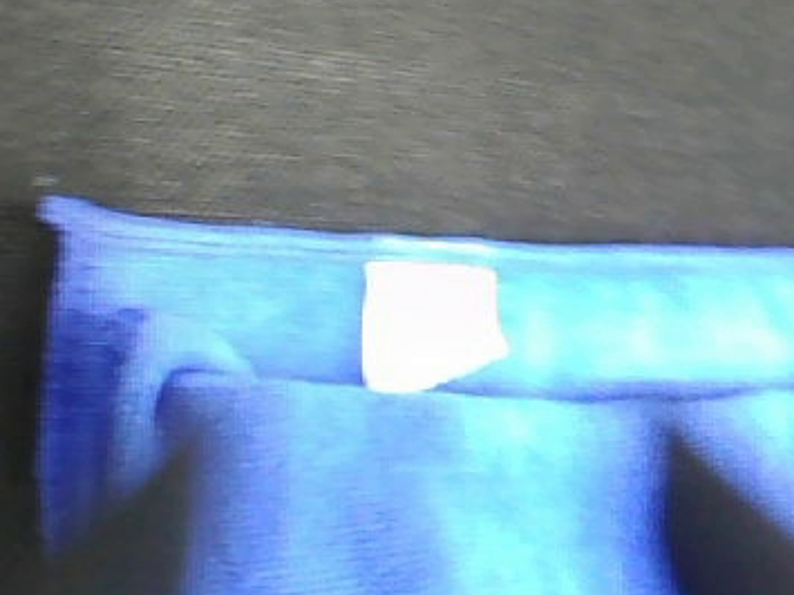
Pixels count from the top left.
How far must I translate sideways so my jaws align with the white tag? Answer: Right 0.2 centimeters.
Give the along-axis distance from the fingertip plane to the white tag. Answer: 7.8 centimeters.
